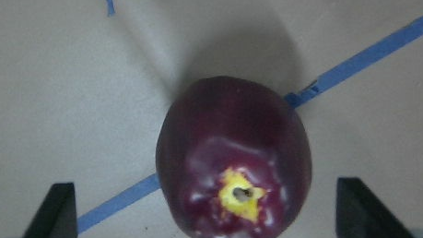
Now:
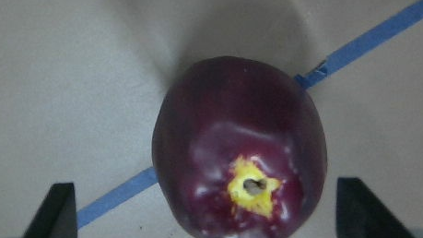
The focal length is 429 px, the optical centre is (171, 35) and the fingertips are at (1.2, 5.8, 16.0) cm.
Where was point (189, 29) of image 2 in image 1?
[192, 50]
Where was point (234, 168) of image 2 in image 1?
[224, 178]
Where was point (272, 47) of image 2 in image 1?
[267, 68]
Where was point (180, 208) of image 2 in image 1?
[177, 211]
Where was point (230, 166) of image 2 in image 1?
[221, 176]
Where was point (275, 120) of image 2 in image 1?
[262, 136]
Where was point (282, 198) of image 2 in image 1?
[266, 205]
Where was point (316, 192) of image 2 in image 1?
[298, 201]
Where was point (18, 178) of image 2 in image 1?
[36, 179]
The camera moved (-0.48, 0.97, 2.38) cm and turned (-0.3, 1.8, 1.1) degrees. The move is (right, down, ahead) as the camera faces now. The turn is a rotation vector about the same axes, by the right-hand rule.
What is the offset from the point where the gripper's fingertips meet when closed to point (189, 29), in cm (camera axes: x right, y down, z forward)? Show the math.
In image 1: (192, 50)
Lens distortion: small
With the camera's turn undone = (192, 50) rotated by (0.3, -1.8, -1.1) degrees = (179, 47)
Shift in y = 47 - 29 = 18 px
Pixels from centre = 47 - 35 = 12 px
Depth = (focal length · move down - pixels from centre · move ahead) / shift = (429 · 0.97 - 12 · 2.38) / 18 = (416.13 - 28.56) / 18 = 387.57 / 18 = 21.5 cm
Right of the camera = (x - centre x) · depth / focal length = (189 - 171) · 21.5 / 429 = 0.9 cm
Down from the camera = (y - centre y) · depth / focal length = (29 - 35) · 21.5 / 429 = -0.3 cm
From the fingertips = (right, down, depth) - fingertips = (0.9, -0.3, 21.5) - (1.2, 5.8, 16.0) = (-0.3, -6.1, 5.5) cm
Between the fingers? no
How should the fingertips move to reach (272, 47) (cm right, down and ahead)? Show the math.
In image 1: (267, 68)
Lens distortion: small
With the camera's turn undone = (267, 68) rotated by (0.3, -1.8, -1.1) degrees = (253, 64)
Shift in x = 253 - 272 = -19 px
Pixels from centre = 253 - 171 = 82 px
Depth = (focal length · move right - pixels from centre · move ahead) / shift = (429 · (-0.48) - 82 · 2.38) / (-19) = (-205.92 - 195.16) / (-19) = -401.08 / (-19) = 21.1 cm
Right of the camera = (x - centre x) · depth / focal length = (272 - 171) · 21.1 / 429 = 5.0 cm
Down from the camera = (y - centre y) · depth / focal length = (47 - 35) · 21.1 / 429 = 0.6 cm
From the fingertips = (right, down, depth) - fingertips = (5.0, 0.6, 21.1) - (1.2, 5.8, 16.0) = (3.8, -5.2, 5.1) cm
Between the fingers? no
